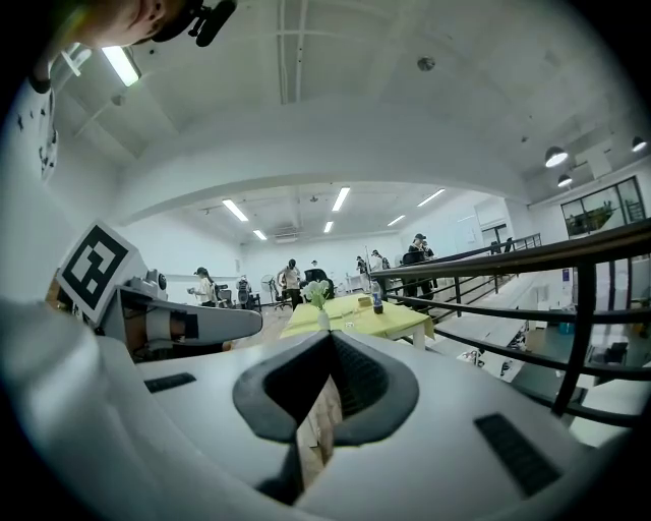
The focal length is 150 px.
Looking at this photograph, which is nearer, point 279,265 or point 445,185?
point 445,185

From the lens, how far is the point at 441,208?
4.573 metres

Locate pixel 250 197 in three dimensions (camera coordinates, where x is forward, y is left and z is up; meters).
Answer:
(3.689, 2.113, 1.513)

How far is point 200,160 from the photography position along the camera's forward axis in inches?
53.74

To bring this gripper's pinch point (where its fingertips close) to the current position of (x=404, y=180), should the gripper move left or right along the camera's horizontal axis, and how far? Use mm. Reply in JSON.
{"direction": "right", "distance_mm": 1063}

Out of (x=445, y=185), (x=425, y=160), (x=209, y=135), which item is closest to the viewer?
(x=209, y=135)

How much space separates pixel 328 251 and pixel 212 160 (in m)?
4.329

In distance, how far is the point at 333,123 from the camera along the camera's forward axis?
1.627 meters

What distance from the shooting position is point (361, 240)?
17.854 ft

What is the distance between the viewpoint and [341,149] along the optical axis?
1.626 meters

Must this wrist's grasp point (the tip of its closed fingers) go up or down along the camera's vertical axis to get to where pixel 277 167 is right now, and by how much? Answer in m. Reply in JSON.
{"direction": "up", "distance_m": 1.009}

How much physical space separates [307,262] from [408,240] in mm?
3985

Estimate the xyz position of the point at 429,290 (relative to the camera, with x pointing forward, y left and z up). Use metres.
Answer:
(1.997, -1.469, -0.530)

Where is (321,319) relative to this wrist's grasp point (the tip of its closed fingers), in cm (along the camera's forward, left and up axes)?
(67.5, 3.6, -29.2)

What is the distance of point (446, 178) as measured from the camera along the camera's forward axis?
1891 mm

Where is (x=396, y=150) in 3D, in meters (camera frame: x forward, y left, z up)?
(1.727, -0.886, 1.400)

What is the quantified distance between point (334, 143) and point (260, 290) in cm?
504.9

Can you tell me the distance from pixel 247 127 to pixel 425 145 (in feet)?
8.190

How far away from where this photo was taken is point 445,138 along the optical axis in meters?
1.811

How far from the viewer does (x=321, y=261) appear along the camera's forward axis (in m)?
5.365

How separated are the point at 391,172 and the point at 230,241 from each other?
18.511 feet

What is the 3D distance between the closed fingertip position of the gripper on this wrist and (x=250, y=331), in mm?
69

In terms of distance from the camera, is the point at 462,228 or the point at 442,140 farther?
the point at 462,228

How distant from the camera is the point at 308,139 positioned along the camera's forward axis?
1577mm

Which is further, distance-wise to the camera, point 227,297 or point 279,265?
point 279,265

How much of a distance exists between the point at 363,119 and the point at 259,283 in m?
5.376

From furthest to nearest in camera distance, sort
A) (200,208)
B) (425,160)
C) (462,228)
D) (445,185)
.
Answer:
(462,228)
(200,208)
(445,185)
(425,160)
